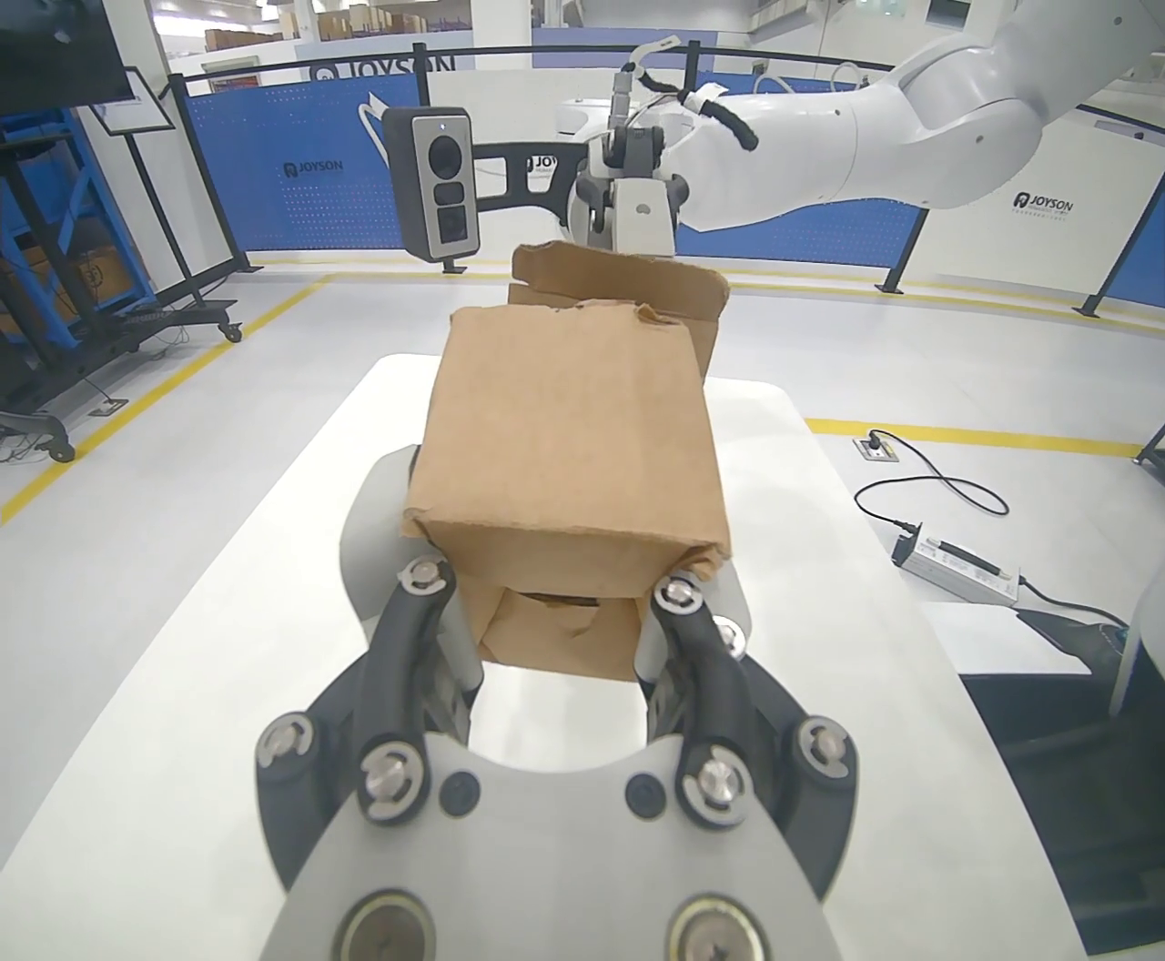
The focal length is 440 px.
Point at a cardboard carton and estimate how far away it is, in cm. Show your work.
Position in the image: (568, 479)
Edge pixels: (425, 435), (719, 484)
Size in the image = √((719 − 425)² + (484 − 435)²) = 298 px
True size ≈ 6.4 cm
Depth = focal length × true size ÷ size in the image = 440 × 6.4 ÷ 298 = 9.4 cm
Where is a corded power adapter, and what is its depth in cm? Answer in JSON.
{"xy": [972, 579], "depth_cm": 100.0}
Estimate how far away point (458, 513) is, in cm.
8.5
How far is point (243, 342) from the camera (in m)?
2.105
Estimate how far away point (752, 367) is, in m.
1.974
